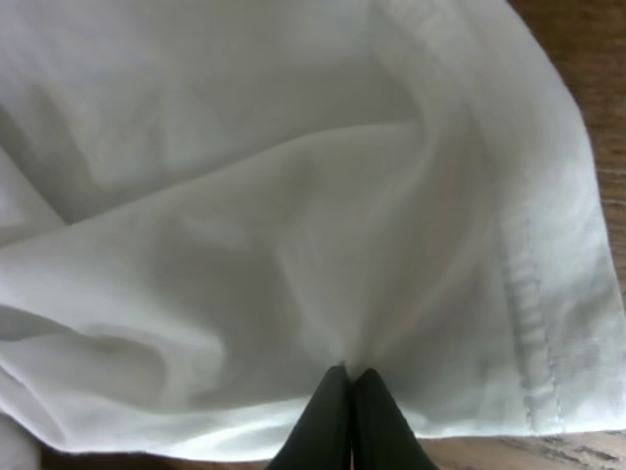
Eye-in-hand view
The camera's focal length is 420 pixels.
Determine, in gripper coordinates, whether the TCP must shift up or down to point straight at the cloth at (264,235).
up
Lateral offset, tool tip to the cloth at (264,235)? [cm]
left: 2.1 centimetres
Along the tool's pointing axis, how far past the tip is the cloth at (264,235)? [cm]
~2.1 centimetres
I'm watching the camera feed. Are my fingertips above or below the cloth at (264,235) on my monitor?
below
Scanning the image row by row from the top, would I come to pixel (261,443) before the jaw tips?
no
